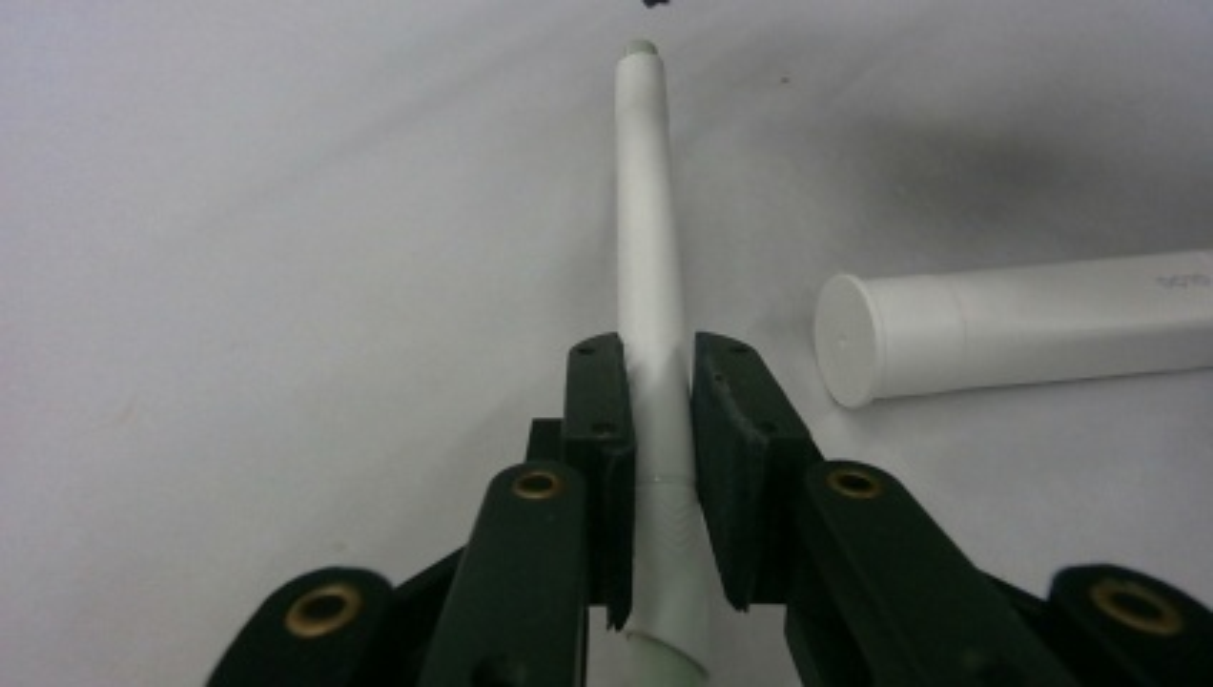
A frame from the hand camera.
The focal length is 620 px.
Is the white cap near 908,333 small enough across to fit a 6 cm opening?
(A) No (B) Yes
B
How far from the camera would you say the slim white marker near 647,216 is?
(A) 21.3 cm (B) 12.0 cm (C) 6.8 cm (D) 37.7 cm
B
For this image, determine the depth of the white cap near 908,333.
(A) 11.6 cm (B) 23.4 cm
A
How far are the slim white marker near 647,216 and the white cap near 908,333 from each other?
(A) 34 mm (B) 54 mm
B
